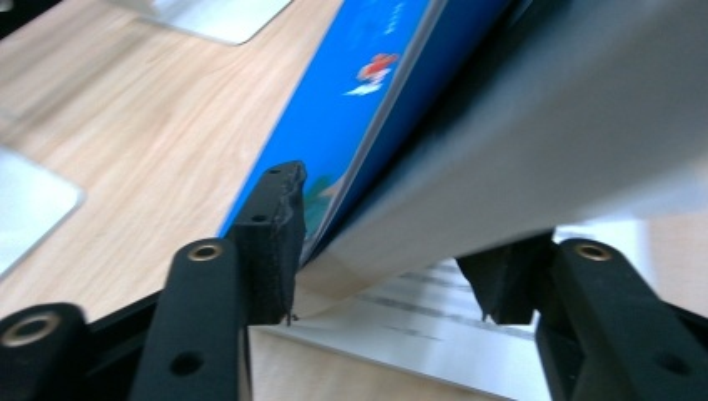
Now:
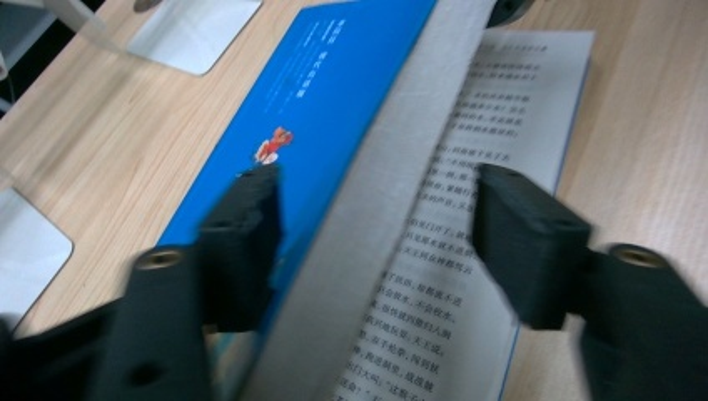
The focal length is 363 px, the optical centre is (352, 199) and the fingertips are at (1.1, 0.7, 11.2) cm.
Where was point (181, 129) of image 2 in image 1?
[218, 89]
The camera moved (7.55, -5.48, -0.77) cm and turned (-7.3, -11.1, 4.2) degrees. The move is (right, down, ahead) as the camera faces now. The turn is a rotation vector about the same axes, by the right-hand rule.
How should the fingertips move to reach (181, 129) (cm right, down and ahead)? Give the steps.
Same point in image 1: (218, 89)
Lens distortion: small
With the camera's turn undone = (218, 89) rotated by (7.3, 11.1, -4.2) degrees = (280, 51)
Parallax in x = 280 − 181 = 99 px
Pixels from centre = 280 − 352 = -72 px
Depth = (focal length × move right − pixels from centre × move ahead) ÷ parallax = (363 × 7.55 − (-72) × (-0.77)) ÷ 99 = (2740.65 − 55.44) ÷ 99 = 2685.21 ÷ 99 = 27.1 cm
Right of the camera ≈ -12.9 cm
Down from the camera ≈ -5.3 cm
Offset = (right, down, depth) − fingertips = (-12.9, -5.3, 27.1) − (1.1, 0.7, 11.2) = (-14.0, -6.0, 15.9) cm
Between the fingers? no
